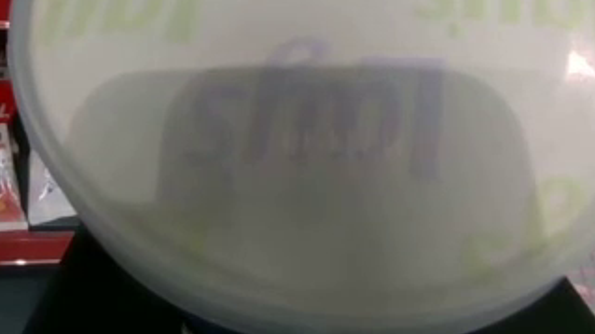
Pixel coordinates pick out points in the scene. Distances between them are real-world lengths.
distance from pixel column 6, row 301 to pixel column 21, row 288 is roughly 0.029 m
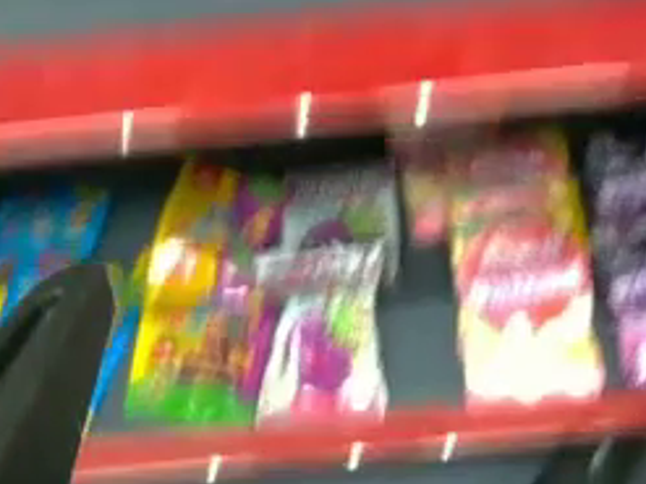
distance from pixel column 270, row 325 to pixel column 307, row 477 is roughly 0.376 m
